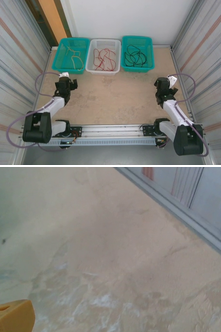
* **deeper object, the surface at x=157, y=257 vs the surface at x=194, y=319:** the surface at x=157, y=257
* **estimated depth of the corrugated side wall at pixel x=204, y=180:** 27.6cm
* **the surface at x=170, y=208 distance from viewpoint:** 30.8cm
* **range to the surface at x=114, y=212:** 29.0cm
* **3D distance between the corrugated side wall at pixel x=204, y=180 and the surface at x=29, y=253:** 27.8cm
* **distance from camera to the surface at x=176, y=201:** 33.5cm
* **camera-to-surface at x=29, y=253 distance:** 26.4cm
